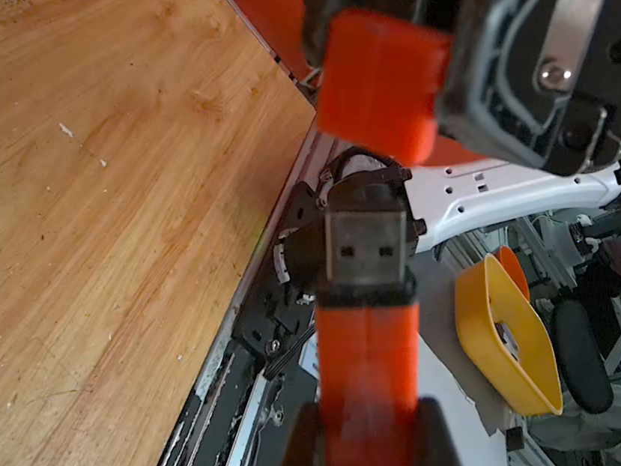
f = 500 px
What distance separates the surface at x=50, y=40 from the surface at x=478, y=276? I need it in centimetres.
62.9 cm
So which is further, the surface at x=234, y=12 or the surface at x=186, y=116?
the surface at x=234, y=12
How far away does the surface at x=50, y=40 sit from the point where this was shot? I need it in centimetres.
39.9 cm
